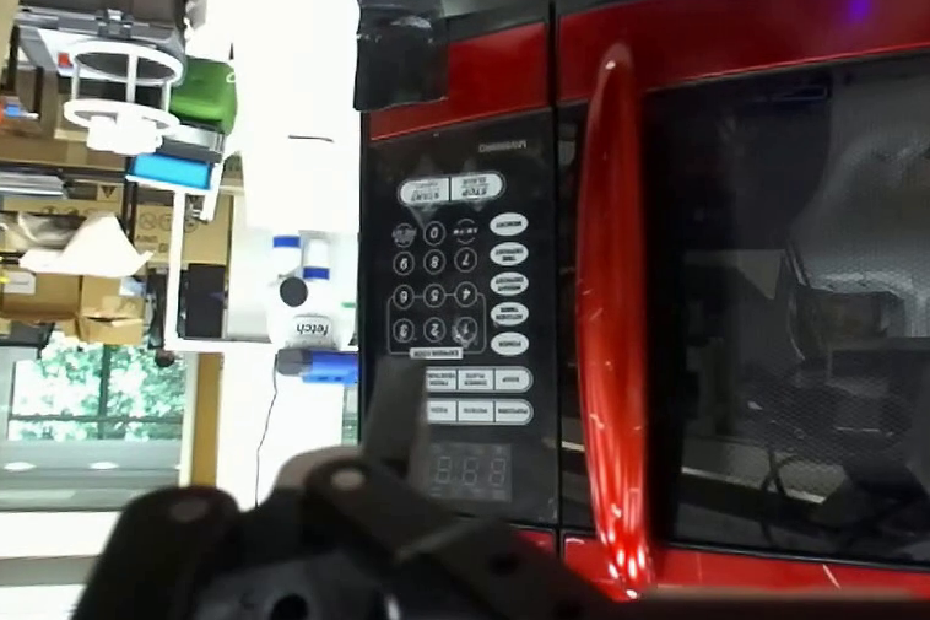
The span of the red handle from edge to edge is 26 mm.
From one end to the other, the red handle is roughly 208 mm.
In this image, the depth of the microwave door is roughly 332 mm.
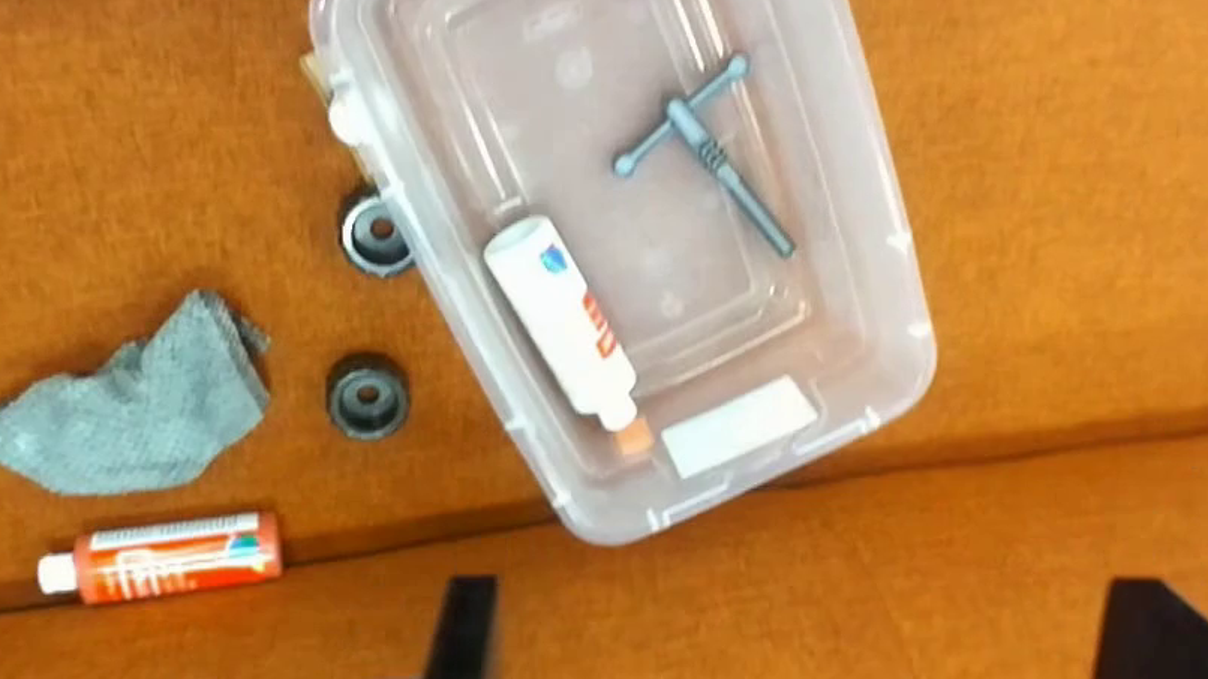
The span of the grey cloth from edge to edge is 102 mm.
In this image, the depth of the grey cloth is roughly 779 mm.
